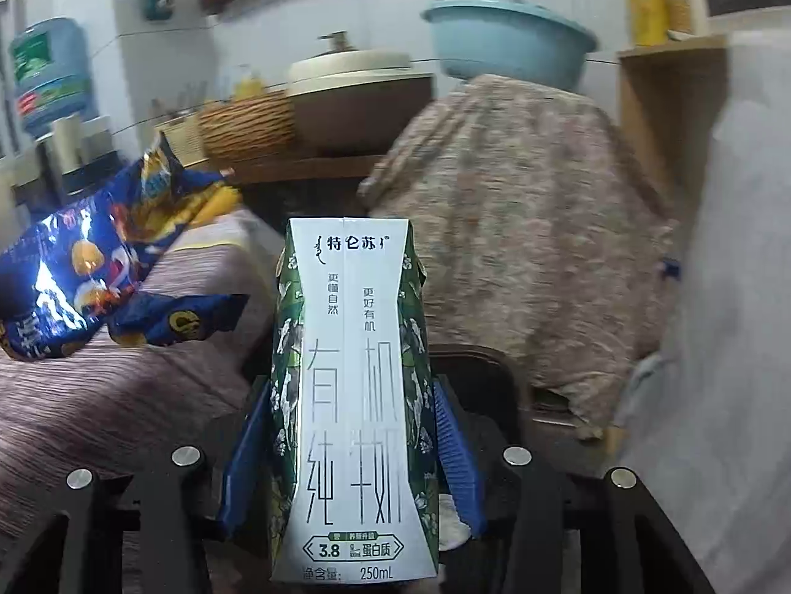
Input: Jaw opening for the upright green-and-white milk carton at (x=354, y=401)?
Output: Probably around 48 mm.
Input: So how far away from us is the upright green-and-white milk carton at (x=354, y=401) in this picture?
Output: 104 mm, roughly.
